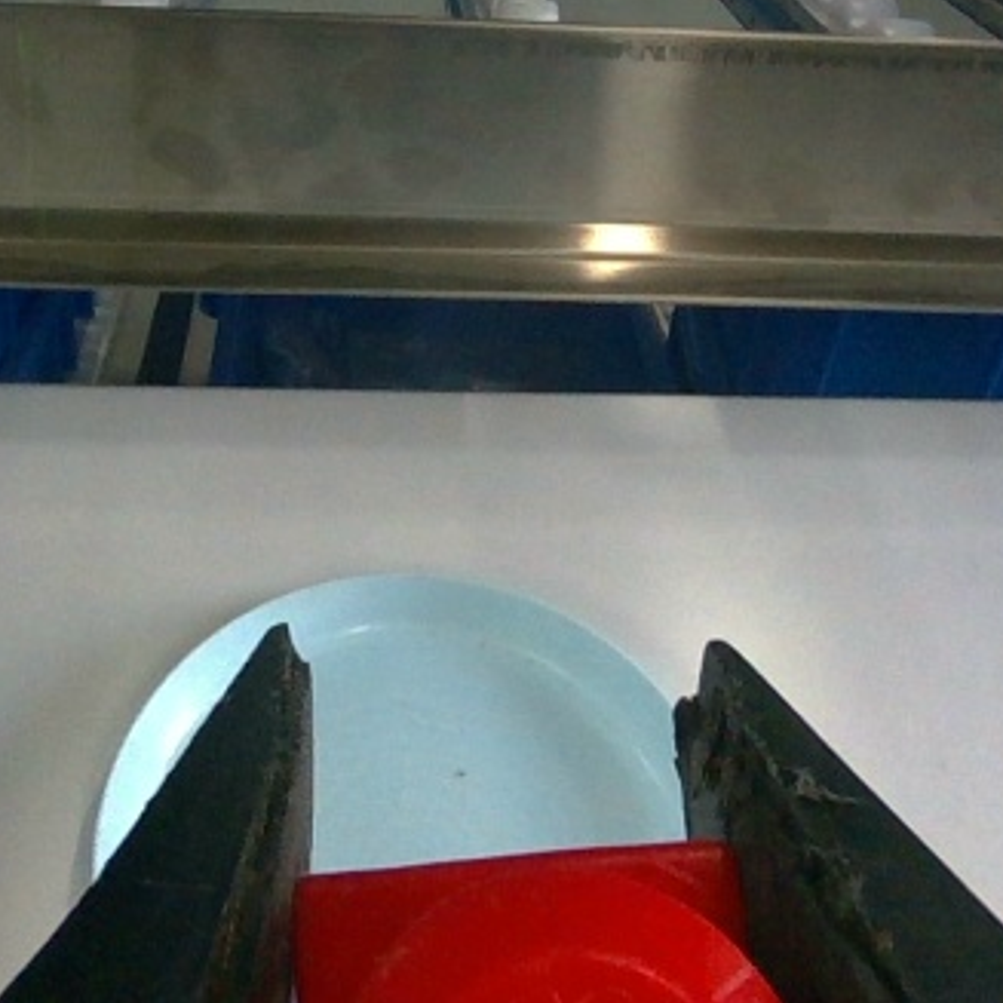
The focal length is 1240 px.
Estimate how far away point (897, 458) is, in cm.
51.7
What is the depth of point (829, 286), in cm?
44.2
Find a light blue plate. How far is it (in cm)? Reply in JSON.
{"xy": [480, 722], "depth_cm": 40.0}
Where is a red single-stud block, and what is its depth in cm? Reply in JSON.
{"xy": [535, 979], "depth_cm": 7.0}
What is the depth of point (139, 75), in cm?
38.3
